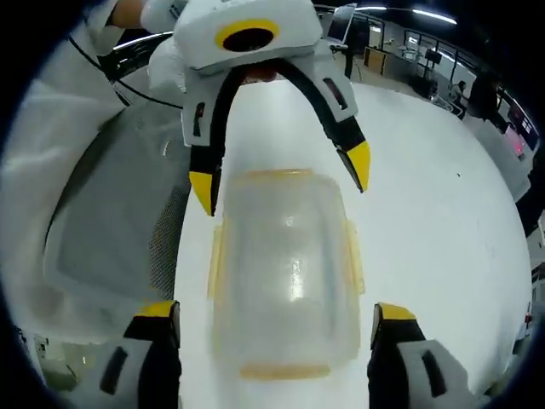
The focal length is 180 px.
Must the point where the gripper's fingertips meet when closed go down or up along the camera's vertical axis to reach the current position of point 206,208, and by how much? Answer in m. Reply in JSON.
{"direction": "up", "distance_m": 0.063}

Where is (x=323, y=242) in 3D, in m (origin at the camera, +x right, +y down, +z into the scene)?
(0.060, 0.031, 0.208)

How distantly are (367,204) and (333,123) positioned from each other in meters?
0.16

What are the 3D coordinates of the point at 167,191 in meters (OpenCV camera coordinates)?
(-0.187, -0.045, 0.275)

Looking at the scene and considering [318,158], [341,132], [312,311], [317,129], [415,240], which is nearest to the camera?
[341,132]

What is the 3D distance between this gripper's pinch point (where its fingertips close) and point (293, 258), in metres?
0.08

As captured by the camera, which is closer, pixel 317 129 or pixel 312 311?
pixel 312 311

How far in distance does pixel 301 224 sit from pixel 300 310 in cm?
10.4

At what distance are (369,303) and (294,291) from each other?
90 mm

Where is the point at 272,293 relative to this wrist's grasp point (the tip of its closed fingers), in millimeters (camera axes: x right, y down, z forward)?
(-13, 30, 58)

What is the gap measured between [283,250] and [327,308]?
0.280 ft

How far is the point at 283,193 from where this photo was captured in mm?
246

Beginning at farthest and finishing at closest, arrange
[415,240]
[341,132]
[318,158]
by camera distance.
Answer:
[318,158] → [415,240] → [341,132]

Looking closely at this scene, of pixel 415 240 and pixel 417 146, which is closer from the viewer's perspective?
pixel 415 240

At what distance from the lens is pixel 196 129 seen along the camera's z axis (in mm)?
114

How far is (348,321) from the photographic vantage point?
0.16 metres

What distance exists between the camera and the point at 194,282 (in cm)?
19.7

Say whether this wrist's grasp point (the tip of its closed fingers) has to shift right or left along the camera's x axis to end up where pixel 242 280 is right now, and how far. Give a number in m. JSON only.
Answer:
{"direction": "left", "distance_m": 0.047}

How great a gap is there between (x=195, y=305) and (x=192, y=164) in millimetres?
161

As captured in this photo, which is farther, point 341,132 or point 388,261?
point 388,261

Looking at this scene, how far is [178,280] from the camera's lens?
19.9 cm

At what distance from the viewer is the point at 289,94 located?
0.43 meters

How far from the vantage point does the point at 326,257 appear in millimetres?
199

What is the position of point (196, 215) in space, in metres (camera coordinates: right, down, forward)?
(-0.113, -0.002, 0.246)

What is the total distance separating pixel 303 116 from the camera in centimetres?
35.6

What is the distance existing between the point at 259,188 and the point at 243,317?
0.563 feet

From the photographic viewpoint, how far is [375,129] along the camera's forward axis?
1.056 ft
